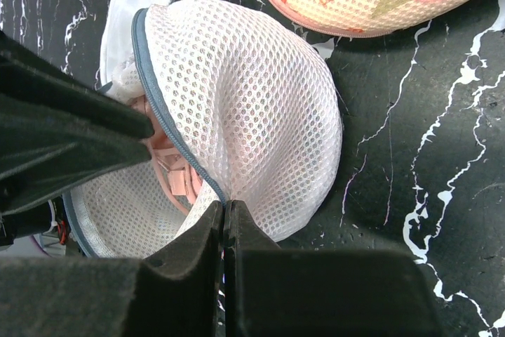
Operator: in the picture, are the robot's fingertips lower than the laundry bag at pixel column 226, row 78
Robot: yes
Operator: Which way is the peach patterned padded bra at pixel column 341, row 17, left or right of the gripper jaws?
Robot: right
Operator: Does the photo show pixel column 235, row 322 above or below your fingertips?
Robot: below
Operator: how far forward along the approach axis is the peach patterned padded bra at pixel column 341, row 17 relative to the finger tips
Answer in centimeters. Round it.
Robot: 8 centimeters
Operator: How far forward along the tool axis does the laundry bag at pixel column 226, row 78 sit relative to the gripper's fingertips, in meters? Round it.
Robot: 0.04 meters
